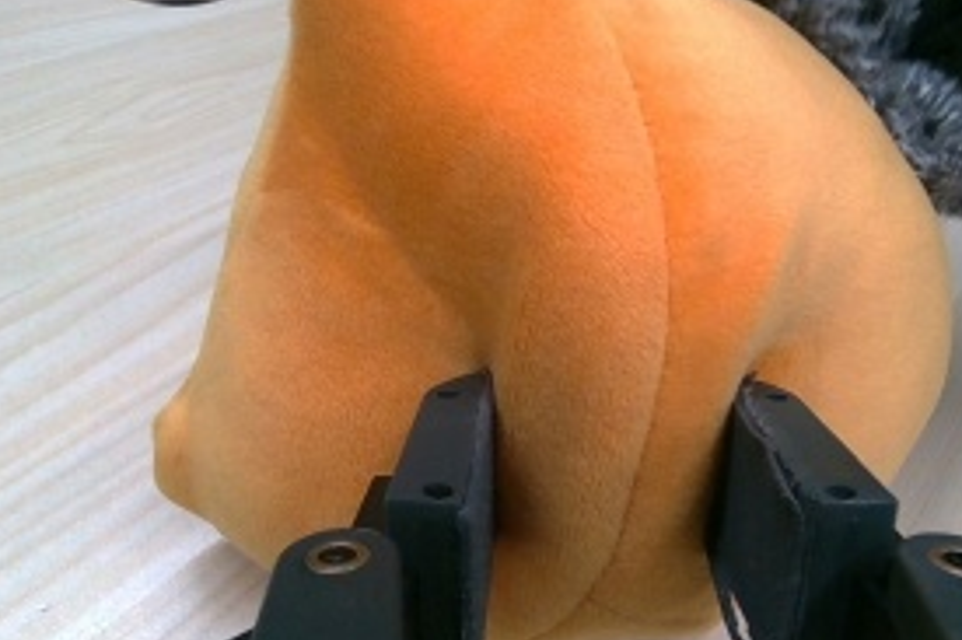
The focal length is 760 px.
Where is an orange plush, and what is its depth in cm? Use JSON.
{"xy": [582, 197], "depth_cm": 8.6}
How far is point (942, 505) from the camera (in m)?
0.194
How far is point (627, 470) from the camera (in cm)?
9.3
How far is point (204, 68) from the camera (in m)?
0.280
